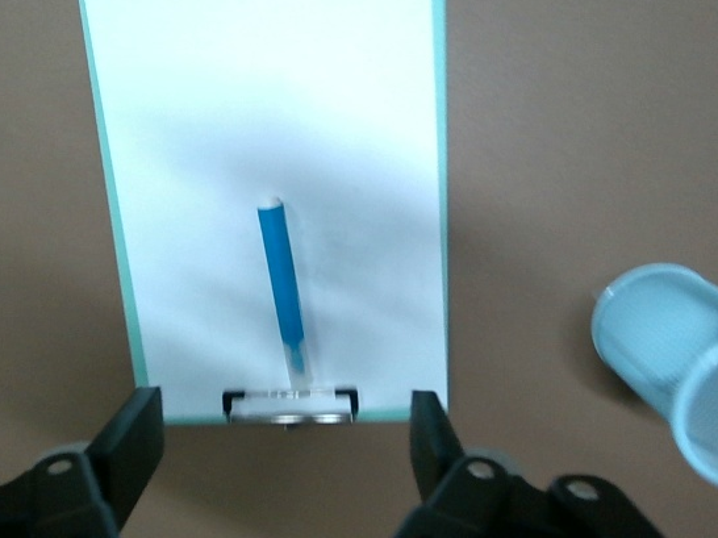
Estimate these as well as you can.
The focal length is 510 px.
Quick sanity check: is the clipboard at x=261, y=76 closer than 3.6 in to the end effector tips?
no

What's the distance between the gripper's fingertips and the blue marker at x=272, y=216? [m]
About 0.170 m straight-line.

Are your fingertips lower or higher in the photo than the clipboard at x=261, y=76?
The fingertips are lower in the photo.

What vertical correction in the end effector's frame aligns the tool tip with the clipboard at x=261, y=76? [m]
Move 0.133 m up.

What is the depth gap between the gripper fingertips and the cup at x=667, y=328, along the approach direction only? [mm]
Close to 156 mm.

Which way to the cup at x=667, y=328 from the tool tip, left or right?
Right, no doubt.

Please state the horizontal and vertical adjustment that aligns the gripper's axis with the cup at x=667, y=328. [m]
You'd move 0.233 m right and 0.025 m down.

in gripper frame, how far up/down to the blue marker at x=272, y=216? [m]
Move the gripper 0.046 m up.

